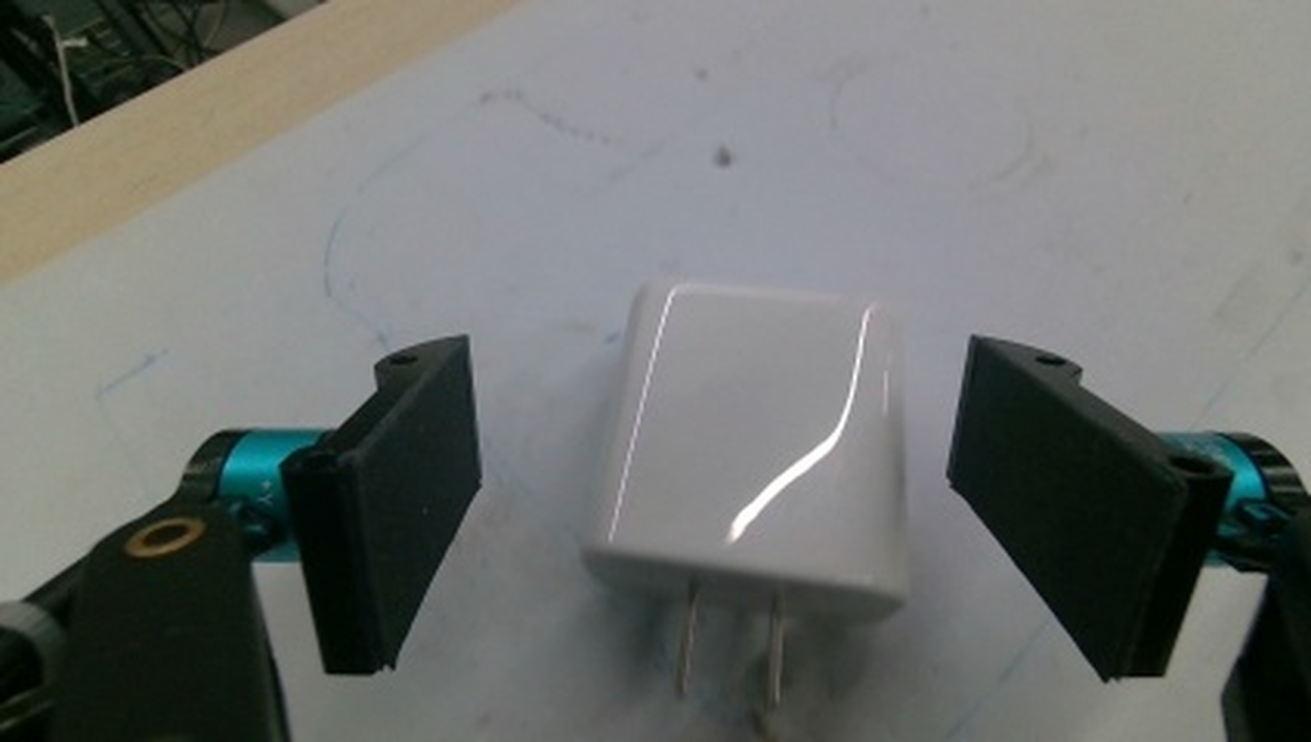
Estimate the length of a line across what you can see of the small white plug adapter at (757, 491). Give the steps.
Real size ~ 4.4 cm
Opposite edges: (603, 460), (903, 522)
Size in pixels = sqrt((903 - 603)**2 + (522 - 460)**2) = 306 px
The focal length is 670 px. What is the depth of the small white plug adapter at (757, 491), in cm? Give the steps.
Distance from the camera = focal length * real size / size in pixels = 670 * 4.4 / 306 = 9.6 cm
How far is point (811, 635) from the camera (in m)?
0.112
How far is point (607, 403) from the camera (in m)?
0.136
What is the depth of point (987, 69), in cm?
18.2
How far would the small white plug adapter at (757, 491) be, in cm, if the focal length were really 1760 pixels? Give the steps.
Distance from the camera = focal length * real size / size in pixels = 1760 * 4.4 / 306 = 25.3 cm
